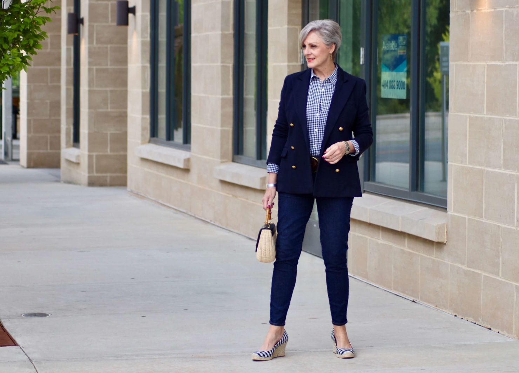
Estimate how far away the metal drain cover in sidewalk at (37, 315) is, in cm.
1196.0
